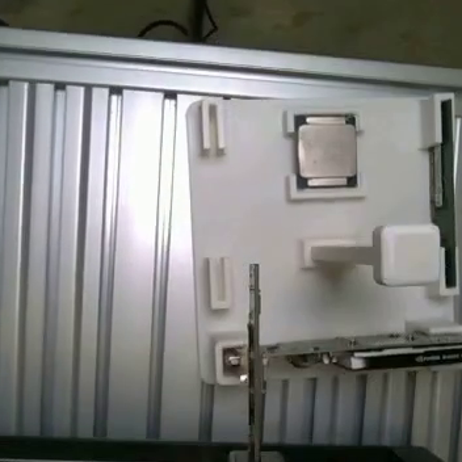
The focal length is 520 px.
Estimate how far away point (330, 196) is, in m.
0.37
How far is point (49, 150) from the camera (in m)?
0.37
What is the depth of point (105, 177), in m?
0.38
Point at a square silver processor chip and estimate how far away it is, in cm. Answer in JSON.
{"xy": [328, 163], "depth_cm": 37.0}
